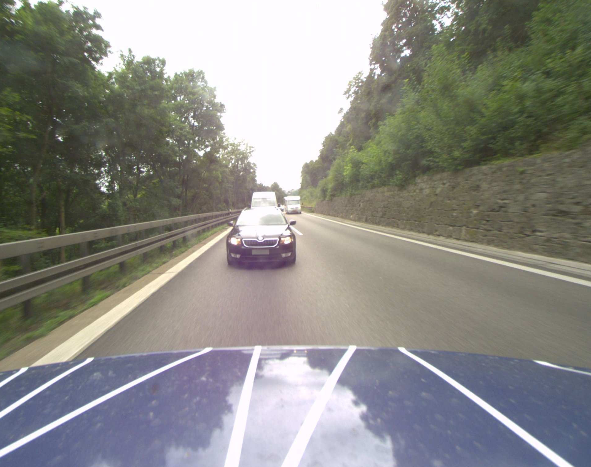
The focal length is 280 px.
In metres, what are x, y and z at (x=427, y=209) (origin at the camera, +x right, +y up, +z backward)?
(5.51, 1.09, -12.78)

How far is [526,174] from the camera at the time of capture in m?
8.48

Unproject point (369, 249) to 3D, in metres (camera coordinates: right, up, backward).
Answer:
(2.47, -0.49, -10.21)

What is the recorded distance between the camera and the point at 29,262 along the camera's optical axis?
3.41m

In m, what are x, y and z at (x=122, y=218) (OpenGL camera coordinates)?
(-9.19, 0.74, -13.67)

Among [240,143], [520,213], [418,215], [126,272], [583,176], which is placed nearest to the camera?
[126,272]

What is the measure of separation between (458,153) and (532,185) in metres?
3.02

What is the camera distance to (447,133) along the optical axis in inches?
430

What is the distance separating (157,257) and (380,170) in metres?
14.7

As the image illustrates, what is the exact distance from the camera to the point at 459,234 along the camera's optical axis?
10.6 meters

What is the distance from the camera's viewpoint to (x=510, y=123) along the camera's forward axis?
372 inches

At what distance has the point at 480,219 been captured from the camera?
9835 millimetres

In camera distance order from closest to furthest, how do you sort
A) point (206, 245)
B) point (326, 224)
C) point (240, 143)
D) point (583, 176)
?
point (583, 176) < point (206, 245) < point (326, 224) < point (240, 143)

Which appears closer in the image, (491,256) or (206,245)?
(491,256)

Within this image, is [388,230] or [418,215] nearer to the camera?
[418,215]

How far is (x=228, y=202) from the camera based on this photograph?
182ft

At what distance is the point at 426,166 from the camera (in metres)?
13.8

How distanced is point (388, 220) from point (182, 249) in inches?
440

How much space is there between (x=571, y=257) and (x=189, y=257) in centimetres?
960

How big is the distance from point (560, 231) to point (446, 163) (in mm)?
4891

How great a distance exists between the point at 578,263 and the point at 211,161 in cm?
3171

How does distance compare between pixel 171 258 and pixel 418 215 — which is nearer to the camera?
pixel 171 258

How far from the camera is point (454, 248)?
1014cm
